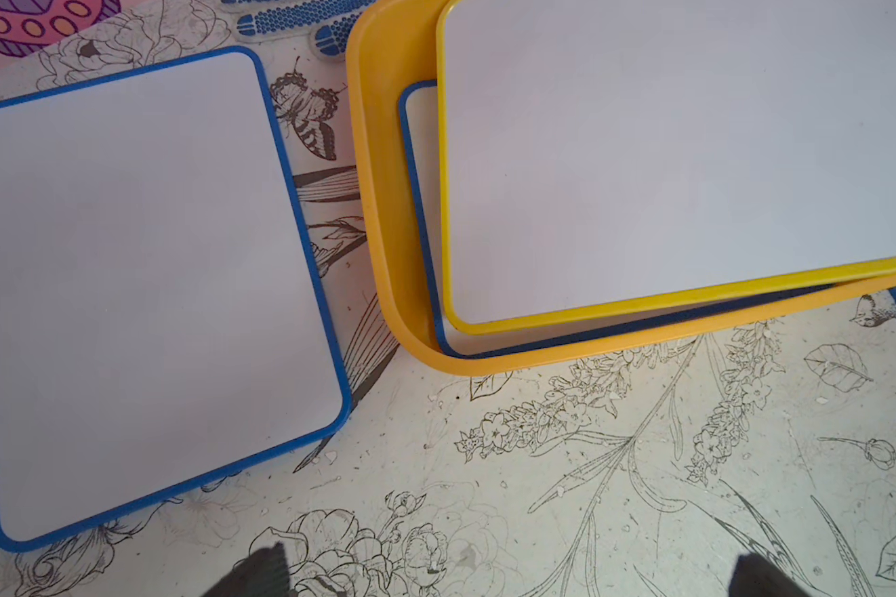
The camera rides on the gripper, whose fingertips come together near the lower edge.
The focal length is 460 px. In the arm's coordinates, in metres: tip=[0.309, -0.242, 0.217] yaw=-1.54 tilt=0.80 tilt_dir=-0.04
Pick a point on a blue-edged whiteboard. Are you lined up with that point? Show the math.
Blue-edged whiteboard: at (160, 366)
Where the gripper would land if it went straight down: (489, 516)
Offset right in the image ~ -0.213 m
Offset up in the image ~ 0.088 m
Image right, in the arm's axes = (cos(yaw), sin(yaw)) = (cos(-1.54), sin(-1.54)) = (0.031, -1.000)
Image up, in the arm's axes = (-sin(yaw), cos(yaw)) = (1.000, 0.031)
Move = offset right * image right + offset up * image up = -0.213 * (0.031, -1.000) + 0.088 * (1.000, 0.031) = (0.081, 0.216) m
Goal = tip + move = (0.309, -0.242) + (0.081, 0.216) = (0.390, -0.026) m
Distance to move = sqrt(0.081**2 + 0.216**2) = 0.231 m
Lined up (within 0.02 m)? 0.231 >= 0.02, so no
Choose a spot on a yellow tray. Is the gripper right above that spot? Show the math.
Yellow tray: at (390, 47)
Where the gripper would land if it went straight down: (489, 516)
Offset right in the image ~ -0.072 m
Offset up in the image ~ 0.288 m
Image right, in the arm's axes = (cos(yaw), sin(yaw)) = (cos(-1.54), sin(-1.54)) = (0.031, -1.000)
Image up, in the arm's axes = (-sin(yaw), cos(yaw)) = (1.000, 0.031)
Move = offset right * image right + offset up * image up = -0.072 * (0.031, -1.000) + 0.288 * (1.000, 0.031) = (0.286, 0.081) m
Goal = tip + move = (0.309, -0.242) + (0.286, 0.081) = (0.595, -0.161) m
Distance to move = sqrt(0.286**2 + 0.081**2) = 0.297 m
Lined up (within 0.02 m)? 0.297 >= 0.02, so no
